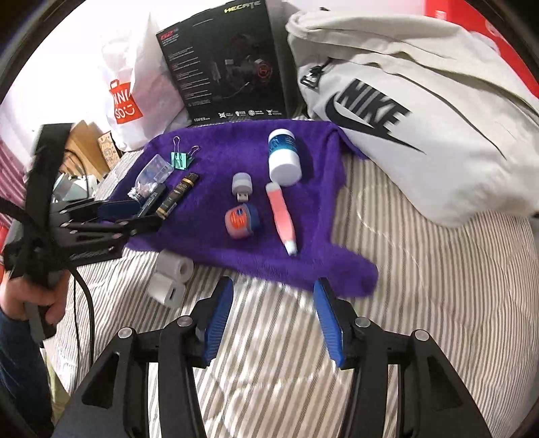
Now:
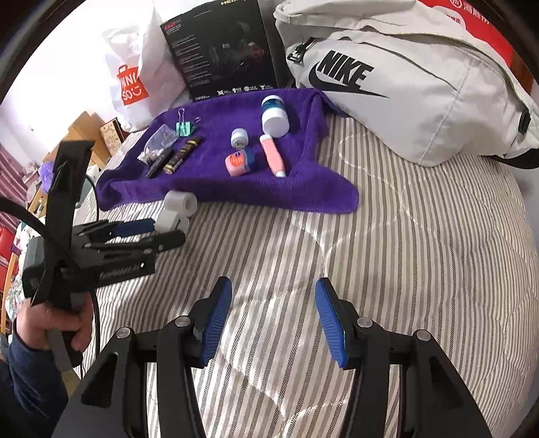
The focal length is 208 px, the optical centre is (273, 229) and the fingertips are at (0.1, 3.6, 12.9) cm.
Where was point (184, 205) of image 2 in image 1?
[179, 270]
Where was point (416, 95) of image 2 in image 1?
[458, 157]
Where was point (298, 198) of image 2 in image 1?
[310, 281]
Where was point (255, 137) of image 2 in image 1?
[260, 182]
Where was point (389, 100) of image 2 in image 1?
[427, 157]
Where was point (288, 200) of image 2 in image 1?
[299, 284]
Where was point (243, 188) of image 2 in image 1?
[247, 267]
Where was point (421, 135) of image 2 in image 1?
[454, 200]
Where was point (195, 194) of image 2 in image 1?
[192, 259]
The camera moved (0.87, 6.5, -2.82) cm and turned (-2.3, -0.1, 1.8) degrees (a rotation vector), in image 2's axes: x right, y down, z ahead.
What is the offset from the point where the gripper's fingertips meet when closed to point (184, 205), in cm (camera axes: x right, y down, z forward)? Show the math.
In image 1: (179, 270)
Lens distortion: too large to triangulate
Estimated depth: about 21.8 cm
Right of the camera: about -10.0 cm
Down from the camera: about -2.7 cm
From the fingertips = (right, down, depth) - fingertips = (-10.0, -2.7, 21.8) - (0.1, 3.6, 12.9) = (-10.1, -6.3, 8.9) cm
Between the fingers? no
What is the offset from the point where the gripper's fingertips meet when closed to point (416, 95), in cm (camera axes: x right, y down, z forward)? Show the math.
In image 1: (458, 157)
Lens distortion: too large to triangulate
Estimated depth: about 14.0 cm
Right of the camera: about 14.4 cm
Down from the camera: about -13.5 cm
From the fingertips = (right, down, depth) - fingertips = (14.4, -13.5, 14.0) - (0.1, 3.6, 12.9) = (14.3, -17.1, 1.1) cm
Between the fingers? no
